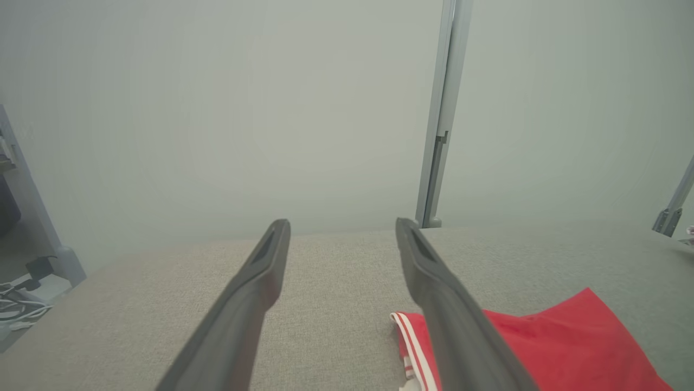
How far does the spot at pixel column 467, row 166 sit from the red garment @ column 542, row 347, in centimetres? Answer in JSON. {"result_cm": 62.6}
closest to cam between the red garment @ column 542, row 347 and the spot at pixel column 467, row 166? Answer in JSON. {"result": "red garment @ column 542, row 347"}
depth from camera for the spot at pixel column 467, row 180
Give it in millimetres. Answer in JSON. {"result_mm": 788}
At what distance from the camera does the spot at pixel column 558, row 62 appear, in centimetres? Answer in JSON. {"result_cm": 69.0}
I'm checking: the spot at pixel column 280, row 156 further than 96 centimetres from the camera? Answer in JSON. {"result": false}
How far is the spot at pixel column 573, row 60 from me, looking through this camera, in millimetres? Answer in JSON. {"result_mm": 691}
